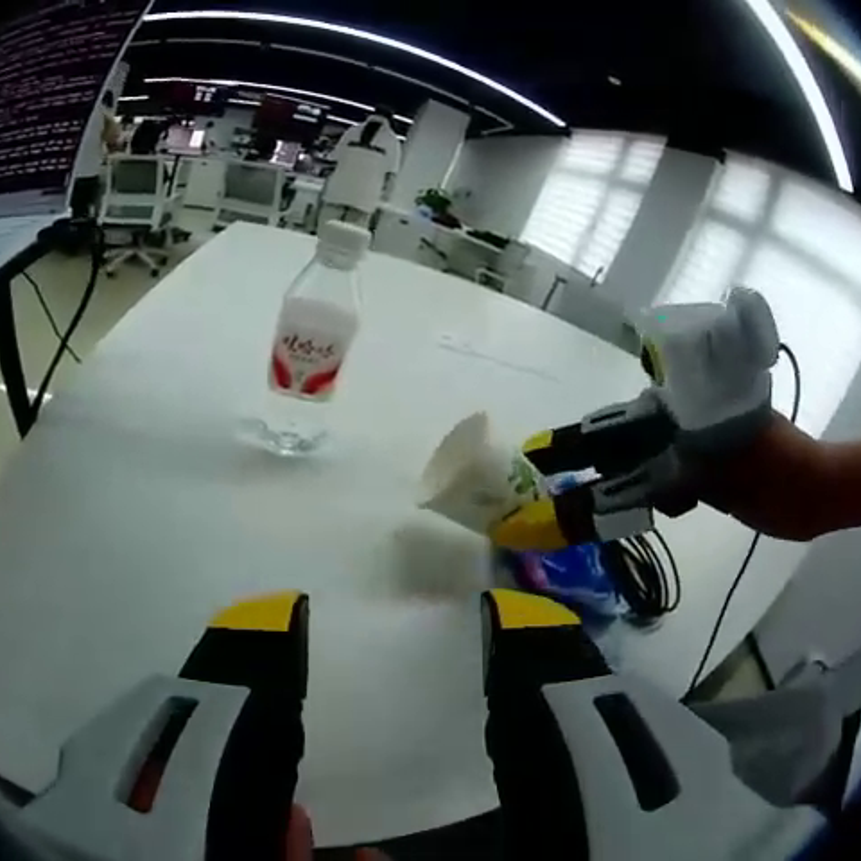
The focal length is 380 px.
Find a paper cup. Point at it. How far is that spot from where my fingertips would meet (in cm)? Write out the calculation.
Where the fingertips would meet: pixel (387, 575), depth ≈ 12.4 cm
Paper cup: pixel (479, 476), depth ≈ 21.0 cm
Forward = object depth − fingertip depth = 21.0 − 12.4 = 8.6 cm
Right of the fingertips ≈ 5.0 cm
Down from the fingertips ≈ -2.4 cm
Distance = √(forward² + right² + down²) = √(8.6² + 5.0² + (-2.4)²) = 10.2 cm
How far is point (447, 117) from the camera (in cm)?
453.7
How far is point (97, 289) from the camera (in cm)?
181.9
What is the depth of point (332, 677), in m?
0.175
